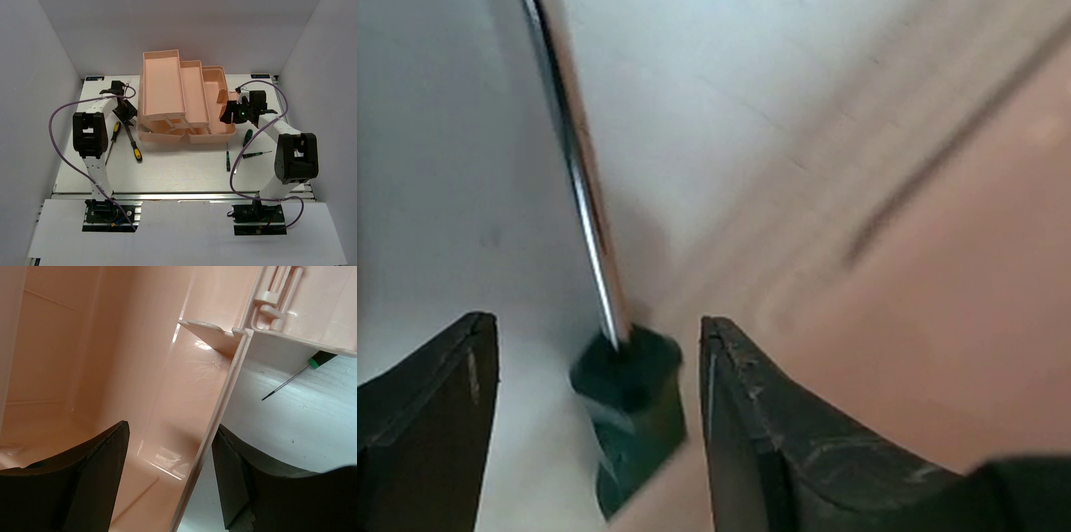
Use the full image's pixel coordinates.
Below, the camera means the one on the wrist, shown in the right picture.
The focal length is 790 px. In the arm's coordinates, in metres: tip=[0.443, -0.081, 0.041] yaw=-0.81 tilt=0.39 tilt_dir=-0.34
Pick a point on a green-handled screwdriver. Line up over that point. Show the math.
Green-handled screwdriver: at (624, 408)
Where the gripper would land: (564, 262)
Gap right in the image ≈ 0.007 m
Gap up in the image ≈ -0.029 m
Image right, in the arm's axes = (cos(yaw), sin(yaw)) = (cos(-0.81), sin(-0.81)) = (0.689, -0.724)
Image up, in the arm's axes = (-sin(yaw), cos(yaw)) = (0.724, 0.689)
Move = gap right * image right + gap up * image up = 0.007 * (0.689, -0.724) + (-0.029) * (0.724, 0.689) = (-0.016, -0.025) m
Target = tip + move = (0.443, -0.081) + (-0.016, -0.025) = (0.427, -0.106) m
Distance to move = sqrt((-0.016)^2 + (-0.025)^2) = 0.030 m
Lined up before moving (within 0.02 m)? 0.030 >= 0.02, so no
